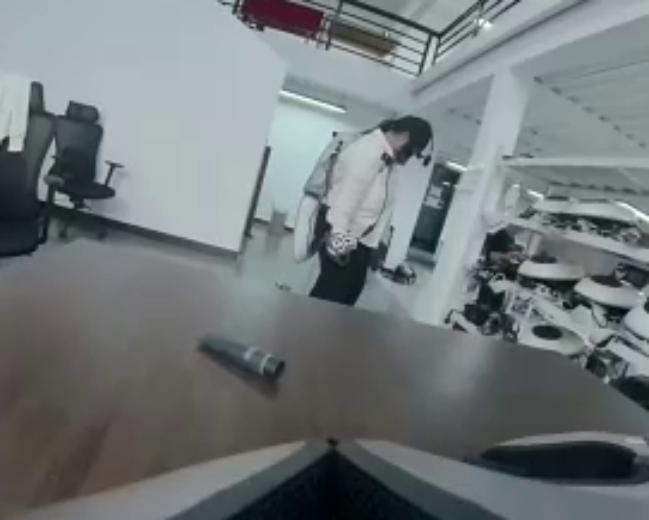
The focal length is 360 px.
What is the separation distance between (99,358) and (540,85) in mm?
3843

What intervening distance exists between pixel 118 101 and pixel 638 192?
13.969 feet

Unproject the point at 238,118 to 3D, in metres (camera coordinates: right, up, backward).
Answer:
(-0.829, 1.360, -3.303)

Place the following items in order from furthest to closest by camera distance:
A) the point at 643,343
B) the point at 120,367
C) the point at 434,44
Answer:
the point at 434,44, the point at 643,343, the point at 120,367

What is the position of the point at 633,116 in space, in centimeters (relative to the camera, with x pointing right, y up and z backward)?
(292.6, 137.2, -267.7)

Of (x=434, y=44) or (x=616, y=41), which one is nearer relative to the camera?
(x=616, y=41)

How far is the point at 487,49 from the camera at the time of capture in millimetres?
2801

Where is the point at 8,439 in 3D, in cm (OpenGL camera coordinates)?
(-22.5, -12.8, -19.4)

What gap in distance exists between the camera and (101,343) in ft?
1.149

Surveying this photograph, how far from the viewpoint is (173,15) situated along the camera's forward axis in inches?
114.53

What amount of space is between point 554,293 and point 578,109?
2452 millimetres

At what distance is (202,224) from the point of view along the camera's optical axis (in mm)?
3478

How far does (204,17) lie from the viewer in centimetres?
297.8

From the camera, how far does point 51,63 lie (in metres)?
2.772

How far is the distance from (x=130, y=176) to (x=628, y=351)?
12.810 feet

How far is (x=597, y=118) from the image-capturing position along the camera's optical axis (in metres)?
3.085

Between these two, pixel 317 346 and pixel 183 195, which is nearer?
pixel 317 346

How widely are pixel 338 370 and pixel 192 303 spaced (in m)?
0.242

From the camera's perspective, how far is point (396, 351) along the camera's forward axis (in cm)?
58.1

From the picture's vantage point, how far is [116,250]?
0.647 metres

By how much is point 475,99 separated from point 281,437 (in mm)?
4204

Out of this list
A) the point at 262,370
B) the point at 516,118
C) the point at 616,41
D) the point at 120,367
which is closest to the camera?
the point at 120,367
